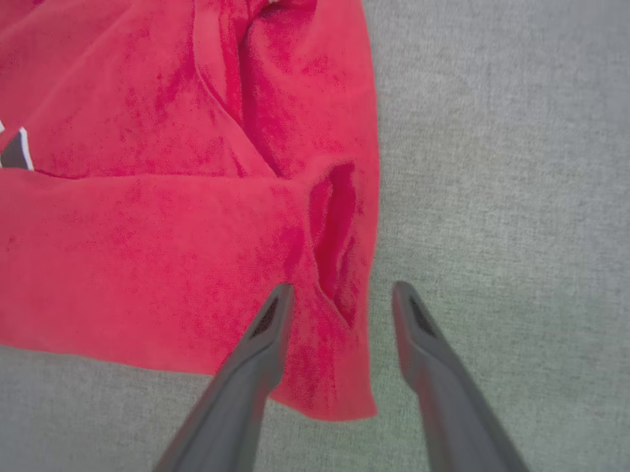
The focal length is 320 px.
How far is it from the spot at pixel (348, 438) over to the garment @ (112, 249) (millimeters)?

approx. 143mm

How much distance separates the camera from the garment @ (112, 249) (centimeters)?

approx. 16.0cm

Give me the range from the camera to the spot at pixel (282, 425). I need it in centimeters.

approx. 15.4cm

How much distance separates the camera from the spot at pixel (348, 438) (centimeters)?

approx. 15.0cm

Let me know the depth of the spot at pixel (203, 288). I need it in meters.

approx. 0.155m

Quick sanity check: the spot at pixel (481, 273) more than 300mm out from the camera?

no

